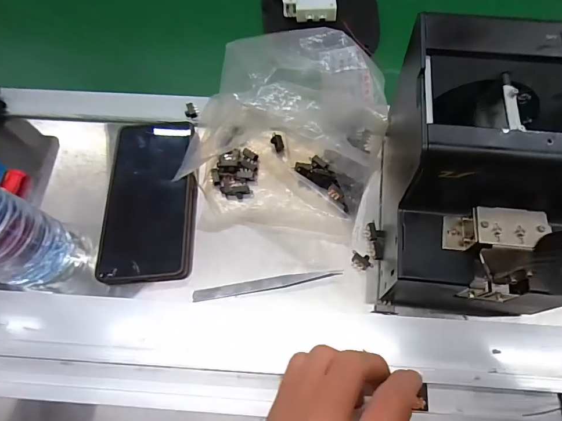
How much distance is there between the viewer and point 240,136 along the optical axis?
380 millimetres

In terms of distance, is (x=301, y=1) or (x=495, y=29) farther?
(x=301, y=1)

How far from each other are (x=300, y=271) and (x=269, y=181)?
0.100 metres

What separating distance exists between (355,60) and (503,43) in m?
0.144

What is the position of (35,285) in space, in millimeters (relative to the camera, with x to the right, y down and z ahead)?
(-214, 66, 335)

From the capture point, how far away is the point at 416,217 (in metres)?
0.249

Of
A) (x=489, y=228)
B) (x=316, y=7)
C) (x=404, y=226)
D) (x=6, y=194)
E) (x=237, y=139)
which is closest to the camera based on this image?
(x=489, y=228)

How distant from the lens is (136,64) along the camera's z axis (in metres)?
0.619

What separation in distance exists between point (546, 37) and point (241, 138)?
270 millimetres

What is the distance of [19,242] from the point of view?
31.2cm

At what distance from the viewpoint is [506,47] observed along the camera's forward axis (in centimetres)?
21.9

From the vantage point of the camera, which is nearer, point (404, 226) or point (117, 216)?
point (404, 226)

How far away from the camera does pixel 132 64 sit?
0.615m

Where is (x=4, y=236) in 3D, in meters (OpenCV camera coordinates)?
(-0.210, 0.020, 0.294)

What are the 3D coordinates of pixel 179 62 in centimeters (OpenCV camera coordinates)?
(-18.0, -26.5, 66.2)

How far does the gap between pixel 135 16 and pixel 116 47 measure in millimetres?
63

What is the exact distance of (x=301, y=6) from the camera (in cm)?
43.2

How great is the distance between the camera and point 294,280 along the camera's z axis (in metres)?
0.314

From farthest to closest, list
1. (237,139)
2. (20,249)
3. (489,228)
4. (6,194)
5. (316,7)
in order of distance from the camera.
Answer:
(316,7) → (237,139) → (20,249) → (6,194) → (489,228)

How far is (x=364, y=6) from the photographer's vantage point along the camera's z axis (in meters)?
0.461

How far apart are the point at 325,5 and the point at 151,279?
0.366 meters

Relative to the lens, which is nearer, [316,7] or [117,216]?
[117,216]

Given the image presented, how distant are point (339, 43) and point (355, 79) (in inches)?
1.48
